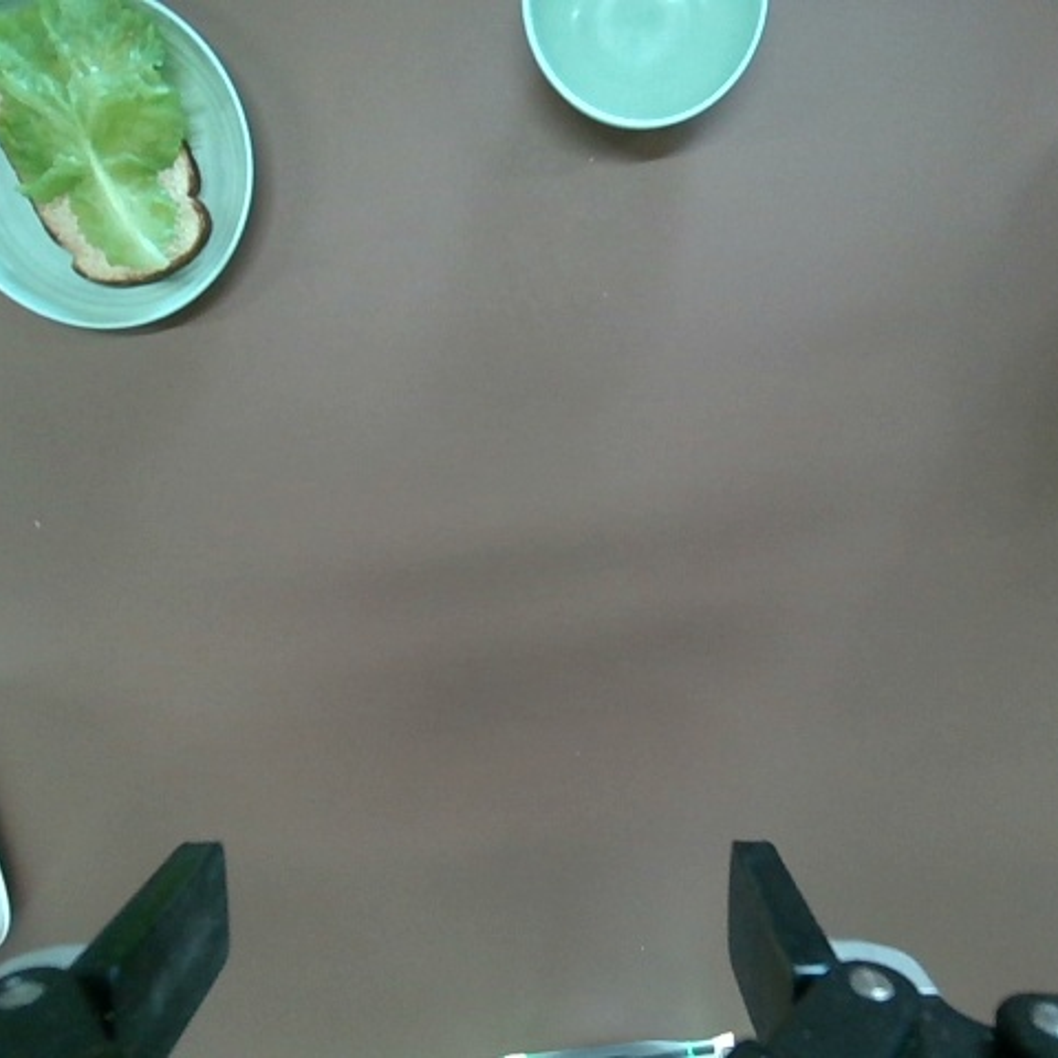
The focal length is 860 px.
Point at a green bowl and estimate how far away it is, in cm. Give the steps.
Pixel: (638, 65)
Opposite edges: (538, 63), (748, 63)
Apparent span = 748 − 538 = 210 px
Physical span ≈ 11.9 cm
Distance from the camera = focal length × physical span ÷ apparent span = 860 × 11.9 ÷ 210 = 48.7 cm
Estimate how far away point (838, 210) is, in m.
0.532
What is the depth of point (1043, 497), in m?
0.568
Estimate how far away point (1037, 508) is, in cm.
57.0
